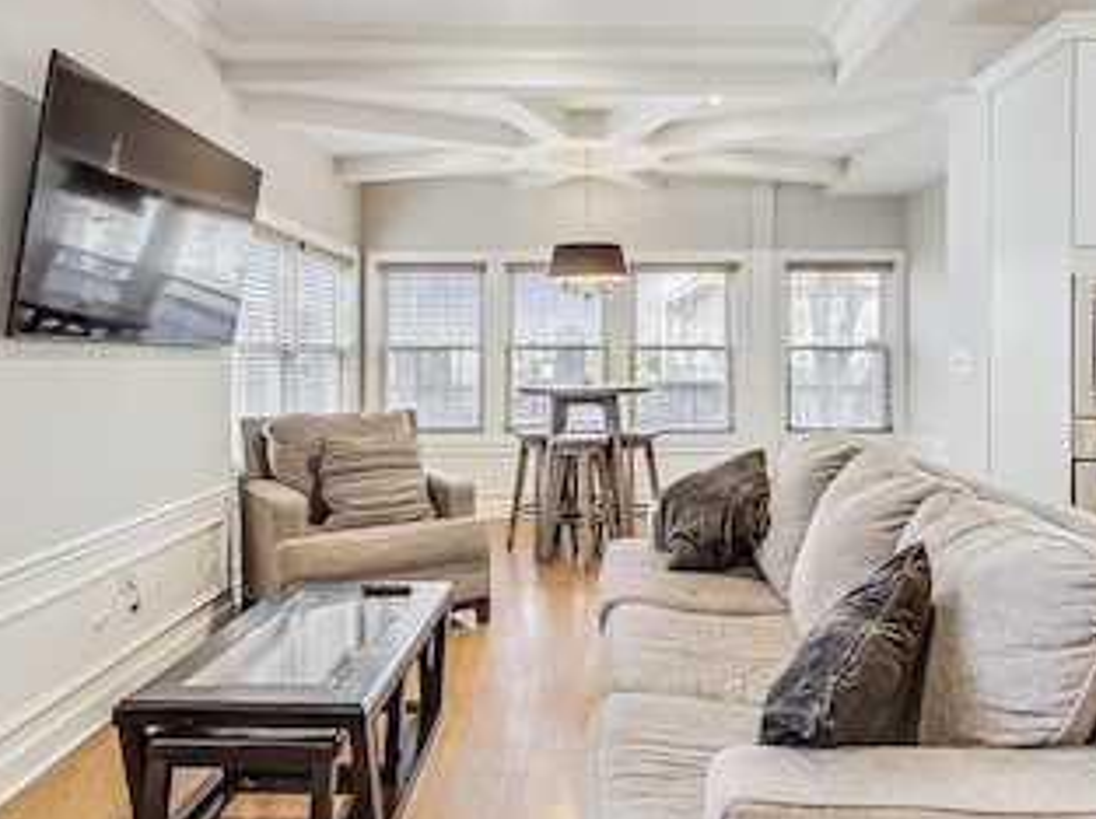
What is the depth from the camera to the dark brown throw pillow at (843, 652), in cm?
158.2
